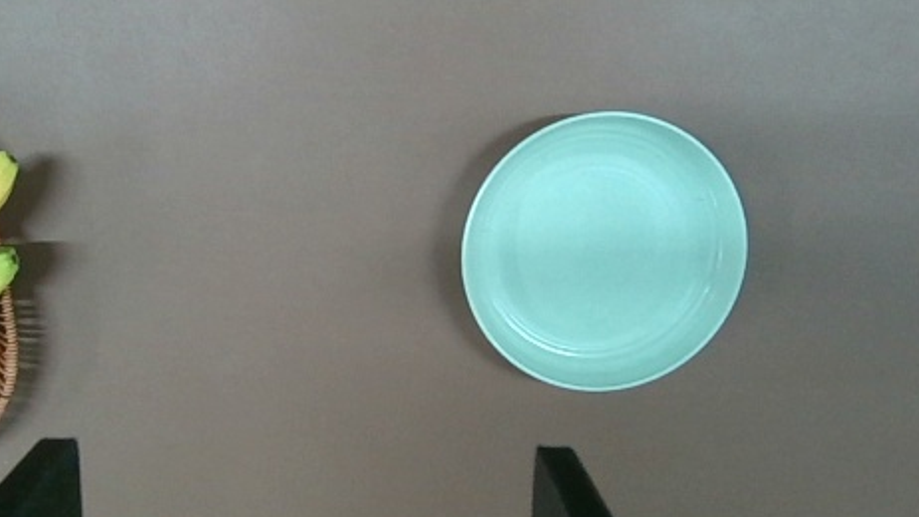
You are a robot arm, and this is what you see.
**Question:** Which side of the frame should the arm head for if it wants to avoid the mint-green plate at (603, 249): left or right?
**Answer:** left

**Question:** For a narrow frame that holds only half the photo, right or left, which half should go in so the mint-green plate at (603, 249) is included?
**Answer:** right

